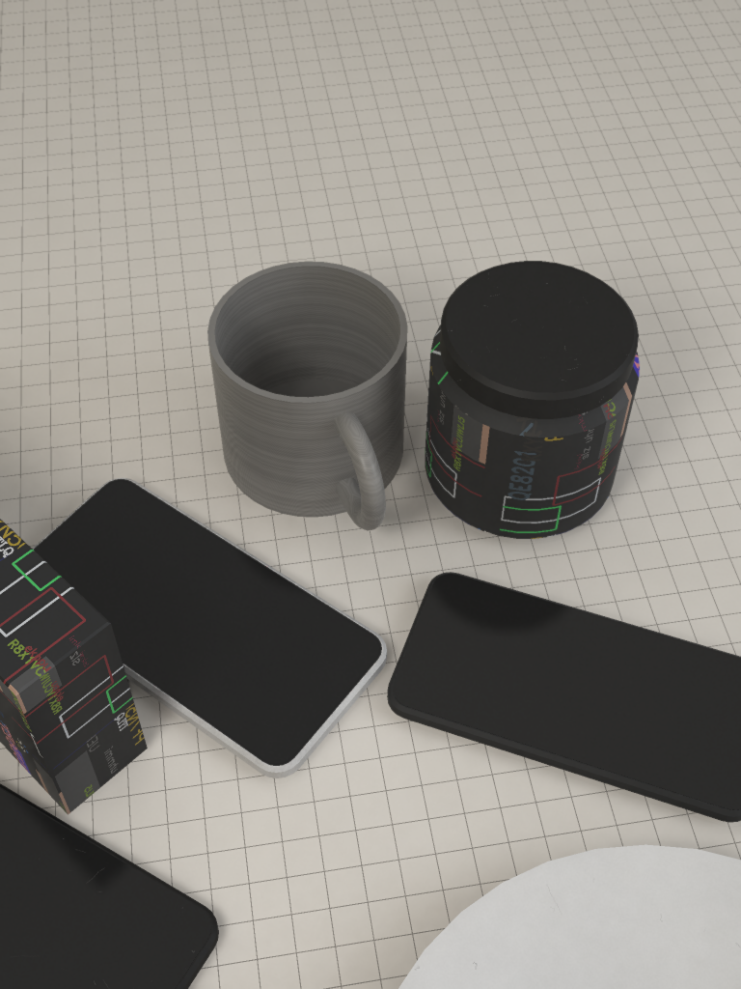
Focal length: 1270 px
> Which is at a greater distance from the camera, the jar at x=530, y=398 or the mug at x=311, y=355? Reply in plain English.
The more distant is the mug.
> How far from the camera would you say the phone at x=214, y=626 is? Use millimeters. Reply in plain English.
The phone at x=214, y=626 sits about 527 mm away.
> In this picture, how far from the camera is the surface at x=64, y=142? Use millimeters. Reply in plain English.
Somewhere near 742 mm.
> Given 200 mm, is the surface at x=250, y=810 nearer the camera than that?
No
